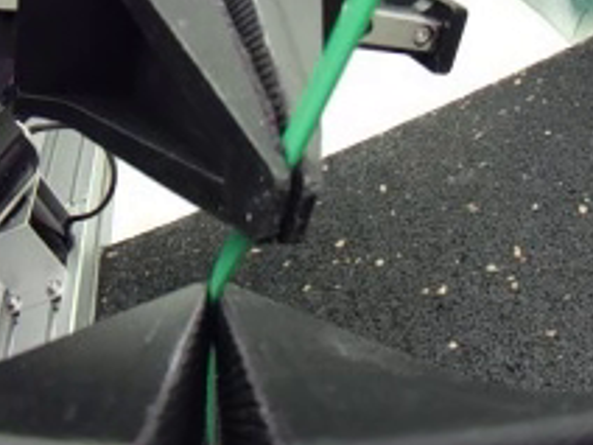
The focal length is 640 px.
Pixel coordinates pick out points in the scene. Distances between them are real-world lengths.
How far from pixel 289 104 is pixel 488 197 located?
34.3 cm

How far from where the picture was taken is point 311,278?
417 mm

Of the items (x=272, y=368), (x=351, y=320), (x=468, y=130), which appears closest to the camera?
(x=272, y=368)

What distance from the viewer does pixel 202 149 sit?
99mm

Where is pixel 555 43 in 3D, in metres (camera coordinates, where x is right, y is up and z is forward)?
(0.227, 0.146, 0.502)

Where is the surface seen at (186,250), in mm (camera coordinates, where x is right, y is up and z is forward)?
(-84, -22, 483)

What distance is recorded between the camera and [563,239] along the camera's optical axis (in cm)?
35.7

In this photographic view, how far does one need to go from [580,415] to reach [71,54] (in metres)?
0.115

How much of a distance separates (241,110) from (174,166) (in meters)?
0.024

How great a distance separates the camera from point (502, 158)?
1.390ft

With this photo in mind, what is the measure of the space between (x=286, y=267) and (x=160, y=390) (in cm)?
37.2

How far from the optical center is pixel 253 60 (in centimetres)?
9.6

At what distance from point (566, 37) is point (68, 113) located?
48.7cm

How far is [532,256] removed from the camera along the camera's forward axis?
1.176 feet

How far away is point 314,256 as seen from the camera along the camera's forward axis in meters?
0.429

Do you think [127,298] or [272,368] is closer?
[272,368]

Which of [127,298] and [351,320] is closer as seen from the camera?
[351,320]

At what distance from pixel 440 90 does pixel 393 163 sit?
0.099 metres

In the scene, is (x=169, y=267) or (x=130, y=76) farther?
(x=169, y=267)

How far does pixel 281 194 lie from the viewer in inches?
3.07

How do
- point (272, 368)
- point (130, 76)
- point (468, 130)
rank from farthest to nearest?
point (468, 130) → point (130, 76) → point (272, 368)

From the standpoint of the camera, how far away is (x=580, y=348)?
1.006ft

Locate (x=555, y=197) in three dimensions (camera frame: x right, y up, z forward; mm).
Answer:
(164, 12, 381)
